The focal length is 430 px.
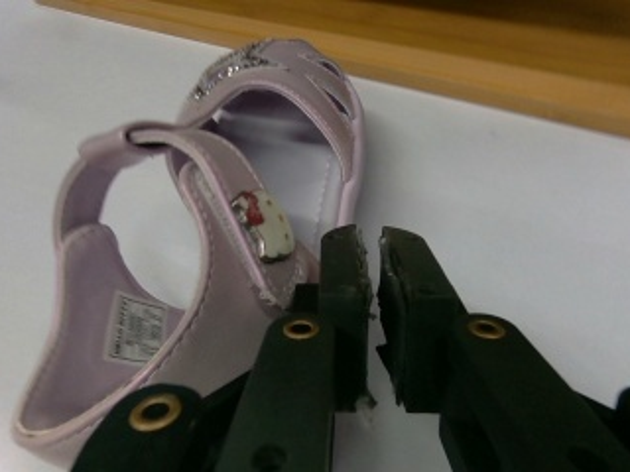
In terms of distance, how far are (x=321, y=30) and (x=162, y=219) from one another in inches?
6.19

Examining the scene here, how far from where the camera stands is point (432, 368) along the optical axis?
0.250ft

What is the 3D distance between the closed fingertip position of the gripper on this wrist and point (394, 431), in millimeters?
52

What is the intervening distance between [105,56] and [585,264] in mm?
336

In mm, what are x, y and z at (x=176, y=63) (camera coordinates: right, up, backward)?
(-92, 115, -289)

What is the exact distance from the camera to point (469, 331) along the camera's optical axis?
69mm

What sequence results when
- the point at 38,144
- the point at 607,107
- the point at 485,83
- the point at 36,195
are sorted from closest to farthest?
the point at 607,107, the point at 485,83, the point at 36,195, the point at 38,144

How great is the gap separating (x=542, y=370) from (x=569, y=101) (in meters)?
0.16

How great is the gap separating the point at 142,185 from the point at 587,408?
0.21 m

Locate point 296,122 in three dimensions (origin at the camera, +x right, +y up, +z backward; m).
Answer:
(-0.009, 0.056, -0.212)

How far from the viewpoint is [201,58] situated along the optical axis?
28.7cm

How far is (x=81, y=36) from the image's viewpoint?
0.35 meters

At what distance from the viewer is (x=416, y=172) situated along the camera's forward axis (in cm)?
18.1

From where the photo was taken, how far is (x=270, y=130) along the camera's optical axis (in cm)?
21.3

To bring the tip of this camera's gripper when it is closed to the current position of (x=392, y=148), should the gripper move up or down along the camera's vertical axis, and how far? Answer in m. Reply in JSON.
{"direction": "up", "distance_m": 0.046}

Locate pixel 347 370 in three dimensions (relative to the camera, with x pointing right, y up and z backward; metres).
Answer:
(0.006, -0.024, -0.077)

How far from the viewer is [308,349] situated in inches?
2.63

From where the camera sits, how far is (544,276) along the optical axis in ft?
0.46

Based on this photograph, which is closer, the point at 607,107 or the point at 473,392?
the point at 473,392

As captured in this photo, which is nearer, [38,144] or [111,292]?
[111,292]

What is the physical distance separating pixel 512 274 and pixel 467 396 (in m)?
0.09

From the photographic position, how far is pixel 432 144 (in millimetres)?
189

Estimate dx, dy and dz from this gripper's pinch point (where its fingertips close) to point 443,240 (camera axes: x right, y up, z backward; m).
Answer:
(0.035, 0.005, -0.045)

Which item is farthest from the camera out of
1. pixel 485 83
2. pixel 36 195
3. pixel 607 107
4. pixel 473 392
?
pixel 36 195

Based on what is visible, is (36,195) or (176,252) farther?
(36,195)

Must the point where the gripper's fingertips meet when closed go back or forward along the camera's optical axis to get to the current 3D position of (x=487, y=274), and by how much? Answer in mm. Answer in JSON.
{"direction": "forward", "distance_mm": 33}

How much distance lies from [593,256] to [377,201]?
8.0cm
